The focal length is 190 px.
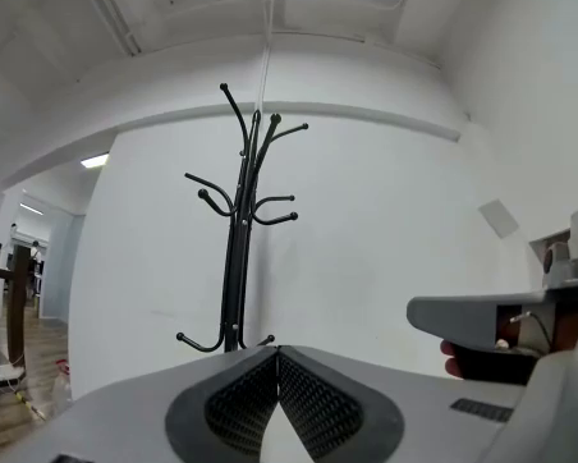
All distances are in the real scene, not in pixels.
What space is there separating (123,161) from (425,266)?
1775 millimetres

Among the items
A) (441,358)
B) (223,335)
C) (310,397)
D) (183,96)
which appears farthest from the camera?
(183,96)

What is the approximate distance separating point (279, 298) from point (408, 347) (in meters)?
0.575

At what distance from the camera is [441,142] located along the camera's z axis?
100.8cm

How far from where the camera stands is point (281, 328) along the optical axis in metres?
0.678

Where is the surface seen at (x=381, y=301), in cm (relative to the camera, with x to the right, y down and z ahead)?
(37.7, 27.6, 71.1)

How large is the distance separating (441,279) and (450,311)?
0.865m

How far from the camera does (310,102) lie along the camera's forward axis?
3.245 feet

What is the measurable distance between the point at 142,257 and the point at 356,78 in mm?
1642

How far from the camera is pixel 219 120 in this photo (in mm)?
1033

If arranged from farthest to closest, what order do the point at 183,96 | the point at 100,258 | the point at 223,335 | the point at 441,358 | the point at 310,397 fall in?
1. the point at 183,96
2. the point at 100,258
3. the point at 441,358
4. the point at 223,335
5. the point at 310,397

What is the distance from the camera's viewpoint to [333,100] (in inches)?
39.33

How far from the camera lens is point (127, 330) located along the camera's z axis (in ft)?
2.118

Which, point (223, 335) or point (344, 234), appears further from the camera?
point (344, 234)

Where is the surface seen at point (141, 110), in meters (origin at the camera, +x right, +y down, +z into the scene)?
(-1.032, -0.891, 1.048)

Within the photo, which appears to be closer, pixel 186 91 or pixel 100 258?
pixel 100 258

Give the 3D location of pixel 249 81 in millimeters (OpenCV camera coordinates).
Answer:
(-240, -992, 1087)

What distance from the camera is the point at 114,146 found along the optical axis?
3.350ft

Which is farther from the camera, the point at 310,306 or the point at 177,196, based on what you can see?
the point at 177,196

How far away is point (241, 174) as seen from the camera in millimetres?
500

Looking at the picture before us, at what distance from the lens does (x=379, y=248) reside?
2.570 feet

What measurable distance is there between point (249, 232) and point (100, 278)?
93.3 centimetres

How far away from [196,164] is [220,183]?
0.669ft
